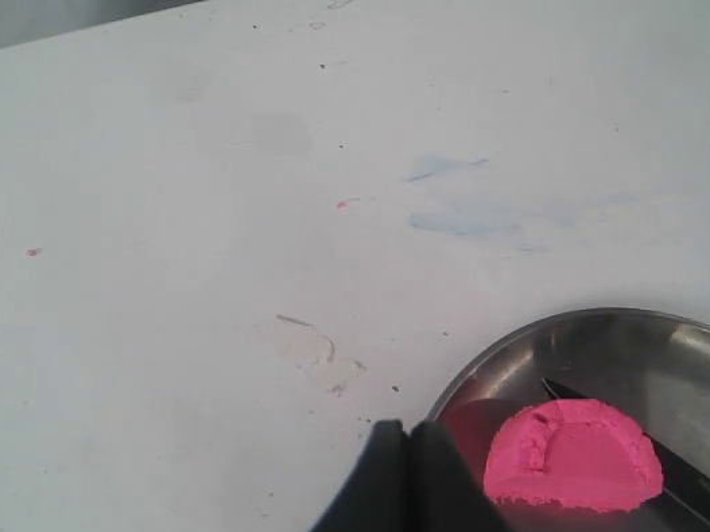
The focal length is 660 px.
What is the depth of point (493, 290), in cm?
34.7
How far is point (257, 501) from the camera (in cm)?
26.8
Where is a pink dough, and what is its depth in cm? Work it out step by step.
Pixel: (569, 454)
Endpoints: (492, 445), (658, 462)
Apparent size = √((658 − 492)² + (462 − 445)²) = 167 px
Physical size ≈ 6.9 cm
Depth = focal length × physical size / apparent size = 660 × 6.9 / 167 = 27.3 cm
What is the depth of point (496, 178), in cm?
39.0
